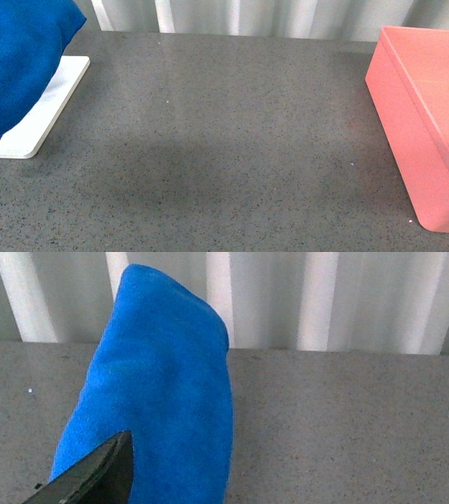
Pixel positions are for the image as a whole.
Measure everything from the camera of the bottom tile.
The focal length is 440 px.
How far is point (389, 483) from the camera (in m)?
0.46
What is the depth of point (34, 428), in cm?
51.3
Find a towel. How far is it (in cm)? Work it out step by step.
Location: (154, 419)
Edge pixels: (69, 419), (231, 456)
Apparent span = sqrt((231 - 69)^2 + (456 - 419)^2) = 166 px
True span ≈ 11.9 cm
Depth = focal length * true span / apparent span = 440 * 11.9 / 166 = 31.5 cm
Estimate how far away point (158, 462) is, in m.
0.29
